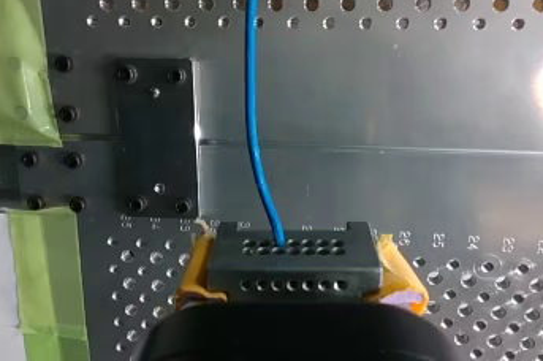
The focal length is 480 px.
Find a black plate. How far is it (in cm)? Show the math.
Location: (155, 140)
Opposite edges: (152, 60), (156, 216)
Span in pixels = sqrt((156 - 152)^2 + (216 - 60)^2) = 156 px
Real span ≈ 9.7 cm
Depth = focal length * real span / span in pixels = 480 * 9.7 / 156 = 29.8 cm
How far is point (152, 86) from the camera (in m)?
0.28
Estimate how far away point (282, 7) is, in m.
0.27
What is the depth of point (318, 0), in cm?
26.5
